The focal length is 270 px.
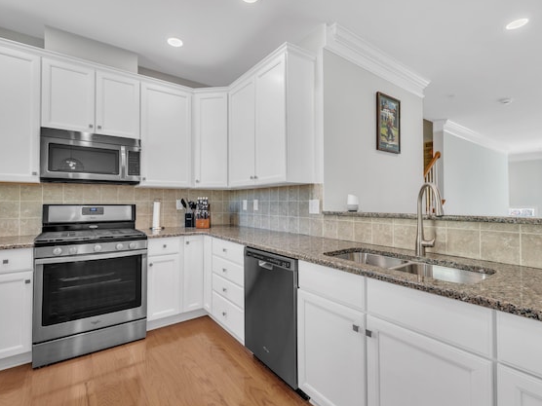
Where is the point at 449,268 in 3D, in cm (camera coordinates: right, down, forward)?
(92, 34, 142)

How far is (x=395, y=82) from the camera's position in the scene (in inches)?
120

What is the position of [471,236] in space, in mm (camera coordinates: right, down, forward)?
(1074, 177, 1477)

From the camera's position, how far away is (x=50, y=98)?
2.25 metres

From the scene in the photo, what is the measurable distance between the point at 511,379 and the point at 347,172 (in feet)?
6.20

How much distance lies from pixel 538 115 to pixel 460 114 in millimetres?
1427

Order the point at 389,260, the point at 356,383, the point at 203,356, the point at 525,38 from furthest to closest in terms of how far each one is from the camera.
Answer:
1. the point at 525,38
2. the point at 203,356
3. the point at 389,260
4. the point at 356,383

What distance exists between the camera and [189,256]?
105 inches

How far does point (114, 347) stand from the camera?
2.24 meters

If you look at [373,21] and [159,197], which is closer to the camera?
[373,21]

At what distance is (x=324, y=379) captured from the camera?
146cm

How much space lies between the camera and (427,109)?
14.7 feet

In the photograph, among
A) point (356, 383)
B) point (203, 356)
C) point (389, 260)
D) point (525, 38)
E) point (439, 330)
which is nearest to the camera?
point (439, 330)

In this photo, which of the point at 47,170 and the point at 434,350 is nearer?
the point at 434,350

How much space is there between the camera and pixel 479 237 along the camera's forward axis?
1.45m

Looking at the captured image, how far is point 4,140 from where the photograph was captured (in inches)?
82.3

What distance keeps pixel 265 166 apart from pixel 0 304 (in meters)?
2.13

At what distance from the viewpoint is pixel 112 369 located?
6.40 feet

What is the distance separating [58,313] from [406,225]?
8.35ft

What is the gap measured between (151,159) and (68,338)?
165 cm

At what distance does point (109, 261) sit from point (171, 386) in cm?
107

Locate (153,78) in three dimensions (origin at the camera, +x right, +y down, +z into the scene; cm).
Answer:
(-122, -130, 284)

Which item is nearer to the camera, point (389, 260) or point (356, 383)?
point (356, 383)
